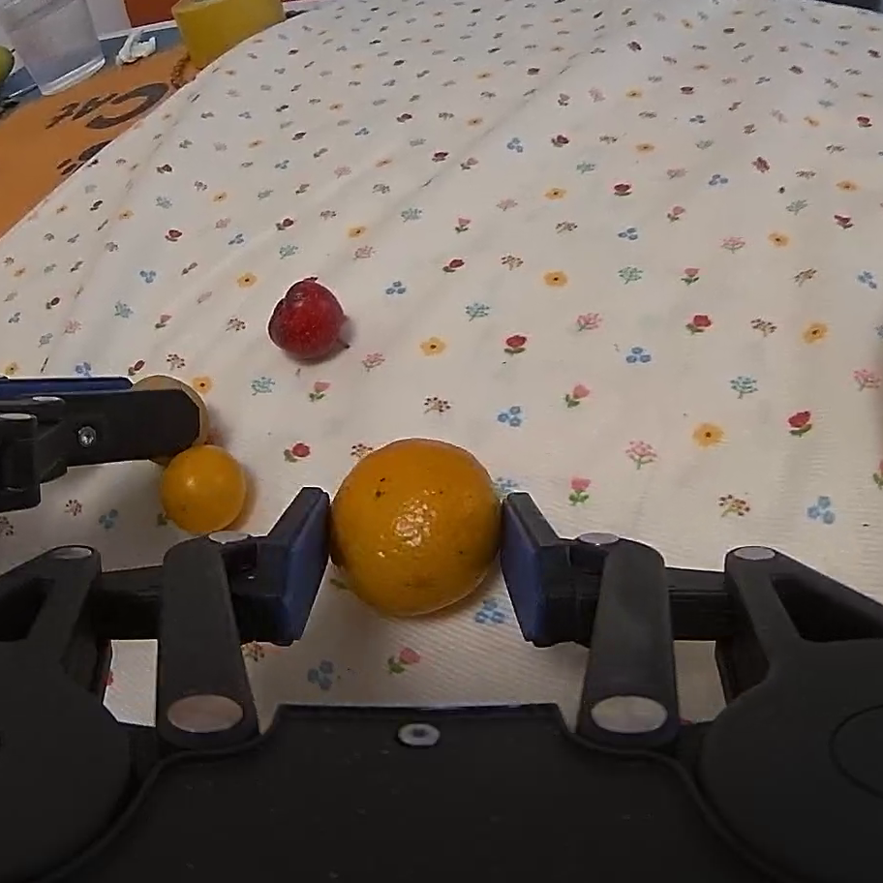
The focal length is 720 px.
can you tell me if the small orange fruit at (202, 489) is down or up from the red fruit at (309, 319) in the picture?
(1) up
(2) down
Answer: 2
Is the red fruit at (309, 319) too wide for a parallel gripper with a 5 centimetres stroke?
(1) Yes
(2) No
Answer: 2
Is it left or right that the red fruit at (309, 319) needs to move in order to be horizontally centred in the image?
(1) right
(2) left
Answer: 1
